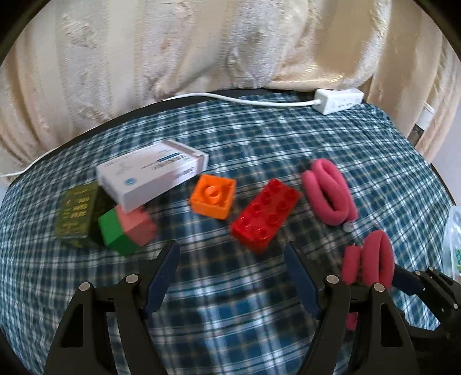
To reach the horizontal middle of the picture, the dark green box at [83, 203] must slide right.
In this photo, the way the dark green box at [83, 203] must go, left or right, to reach the red toy brick at [256, 226] is right.
In this photo, the way the dark green box at [83, 203] must go, left or right, to reach the orange brick at [212, 198] is right.
